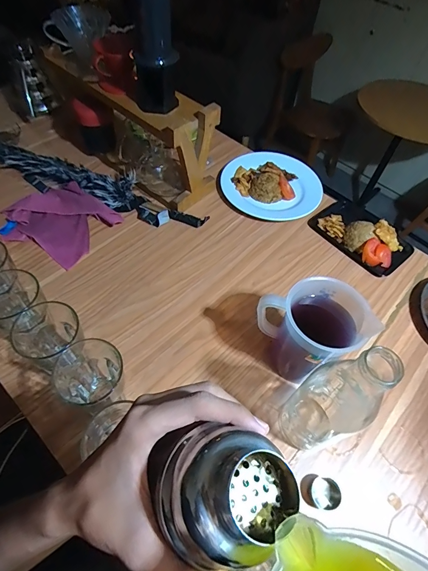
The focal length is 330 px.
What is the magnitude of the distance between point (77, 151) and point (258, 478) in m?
0.91

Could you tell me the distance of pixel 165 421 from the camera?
0.700 ft

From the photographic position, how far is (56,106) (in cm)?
95.4

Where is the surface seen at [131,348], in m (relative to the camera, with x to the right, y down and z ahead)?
(-0.147, 0.112, 0.583)

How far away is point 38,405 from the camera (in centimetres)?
51.8

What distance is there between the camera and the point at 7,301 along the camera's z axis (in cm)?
54.7

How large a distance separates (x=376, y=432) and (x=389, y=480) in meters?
0.07

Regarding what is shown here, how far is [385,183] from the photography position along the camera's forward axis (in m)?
2.34

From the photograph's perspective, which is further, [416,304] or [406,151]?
[406,151]

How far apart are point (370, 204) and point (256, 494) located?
2631 millimetres

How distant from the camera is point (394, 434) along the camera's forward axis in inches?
20.85

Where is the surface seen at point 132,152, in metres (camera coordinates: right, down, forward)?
(-0.199, -0.324, 0.799)

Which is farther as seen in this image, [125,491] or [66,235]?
[66,235]

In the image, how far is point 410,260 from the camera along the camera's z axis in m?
0.74

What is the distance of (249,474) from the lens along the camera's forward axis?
0.18 metres

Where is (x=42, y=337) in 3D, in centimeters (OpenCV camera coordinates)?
(-27.0, 8.1, 51.6)

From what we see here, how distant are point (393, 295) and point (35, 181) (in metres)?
0.87

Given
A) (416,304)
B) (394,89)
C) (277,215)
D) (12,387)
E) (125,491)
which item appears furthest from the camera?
(394,89)

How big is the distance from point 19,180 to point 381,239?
861 millimetres

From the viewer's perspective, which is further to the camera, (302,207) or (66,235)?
(302,207)

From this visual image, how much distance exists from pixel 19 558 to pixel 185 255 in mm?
540

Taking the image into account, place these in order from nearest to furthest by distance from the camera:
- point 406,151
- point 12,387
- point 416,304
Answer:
point 12,387 < point 416,304 < point 406,151

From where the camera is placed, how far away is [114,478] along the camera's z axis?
21.2cm
